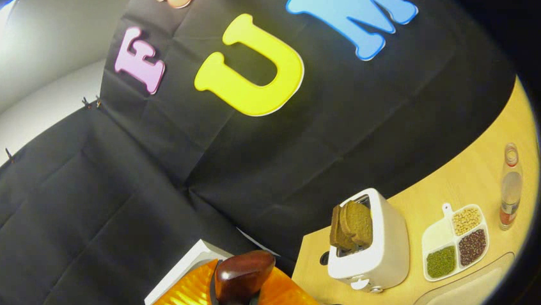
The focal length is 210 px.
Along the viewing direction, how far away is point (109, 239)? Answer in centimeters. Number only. 68.6
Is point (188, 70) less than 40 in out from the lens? yes
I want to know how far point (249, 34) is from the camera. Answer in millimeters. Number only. 556
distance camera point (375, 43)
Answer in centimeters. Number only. 45.6
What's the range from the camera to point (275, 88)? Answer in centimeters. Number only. 62.0
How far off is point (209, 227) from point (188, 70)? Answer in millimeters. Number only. 726
